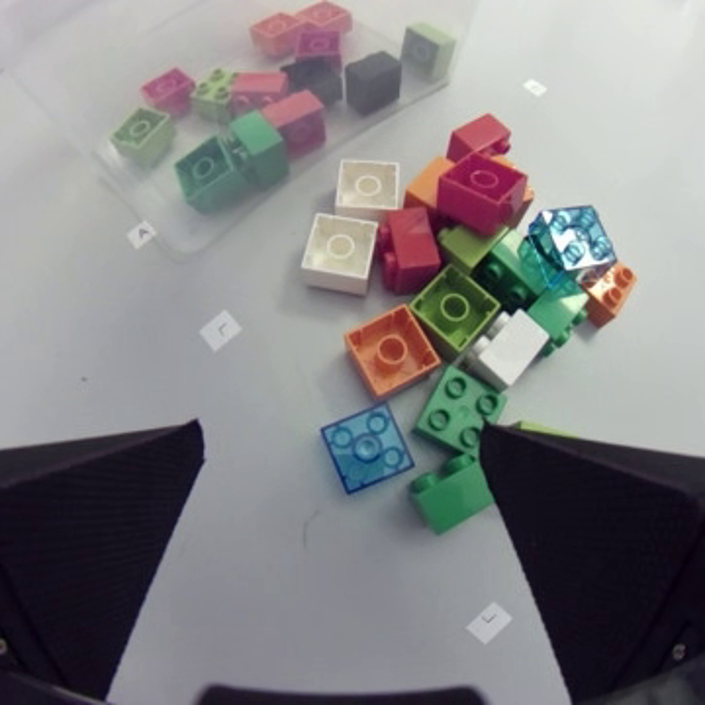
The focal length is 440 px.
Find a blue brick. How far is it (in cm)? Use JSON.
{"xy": [369, 449], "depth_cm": 18.2}
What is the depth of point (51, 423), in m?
0.207
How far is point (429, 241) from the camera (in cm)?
20.0
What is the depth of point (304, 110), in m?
0.205
